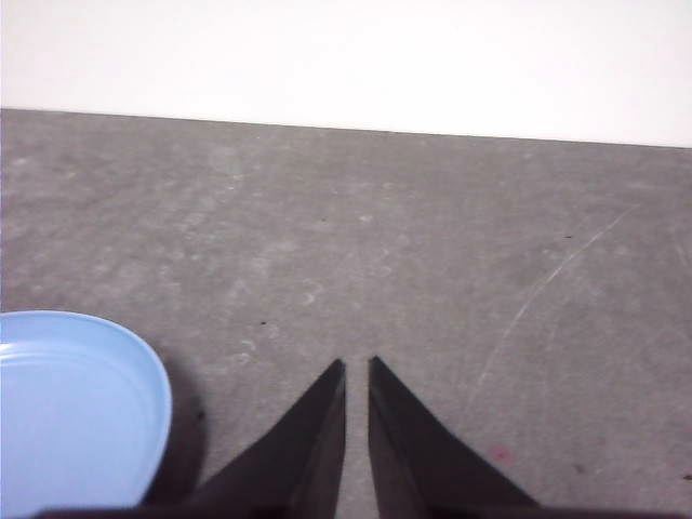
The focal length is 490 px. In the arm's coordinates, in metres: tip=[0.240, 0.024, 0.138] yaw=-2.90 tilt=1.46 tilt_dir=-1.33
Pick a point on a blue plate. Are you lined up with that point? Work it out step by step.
Blue plate: at (65, 411)
Spot straight below the gripper: below the picture
Error right in the picture ≈ -0.160 m
Error up in the picture ≈ 0.102 m
Picture right, in the arm's axes = (cos(yaw), sin(yaw)) = (cos(-2.90), sin(-2.90)) = (-0.971, -0.239)
Picture up, in the arm's axes = (-sin(yaw), cos(yaw)) = (0.239, -0.971)
Move = error right × picture right + error up × picture up = -0.160 × (-0.971, -0.239) + 0.102 × (0.239, -0.971) = (0.180, -0.061) m
New position = tip + move = (0.240, 0.024) + (0.180, -0.061) = (0.420, -0.037) m
Length of the move = √(0.180² + (-0.061)²) = 0.190 m
Lined up (within 0.02 m)? 0.190 ≥ 0.02, so no
